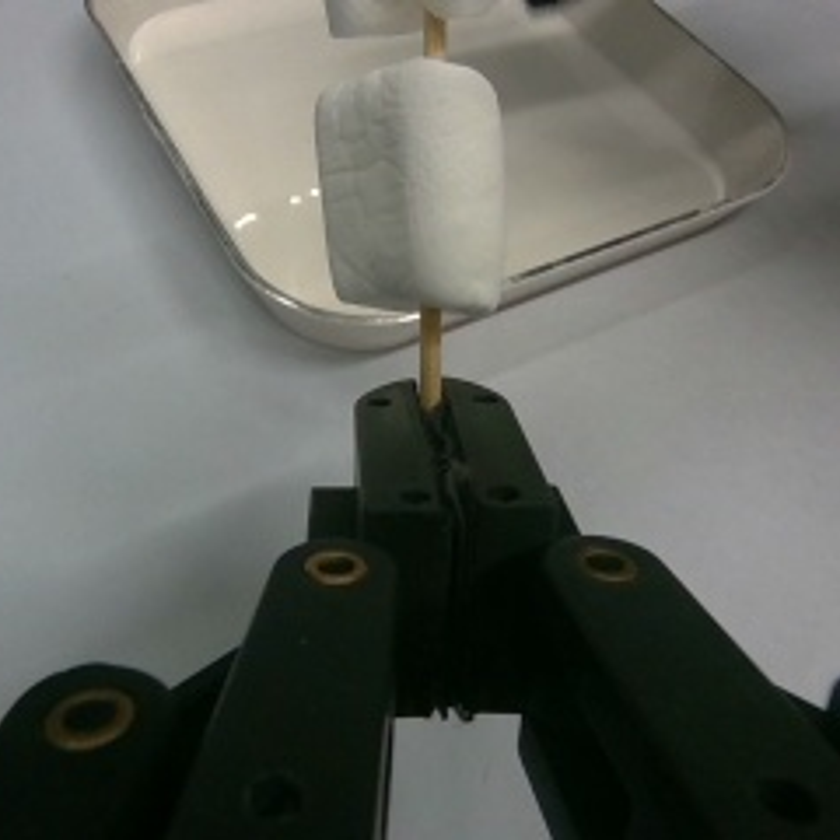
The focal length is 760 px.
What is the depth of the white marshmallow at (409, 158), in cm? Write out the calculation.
Real span ≈ 3.0 cm
Opposite edges: (409, 61), (409, 306)
Apparent span = 306 - 61 = 245 px
Depth = focal length * real span / apparent span = 760 * 3.0 / 245 = 9.3 cm
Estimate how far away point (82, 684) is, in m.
0.061
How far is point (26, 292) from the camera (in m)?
0.171
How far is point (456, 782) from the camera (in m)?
0.127
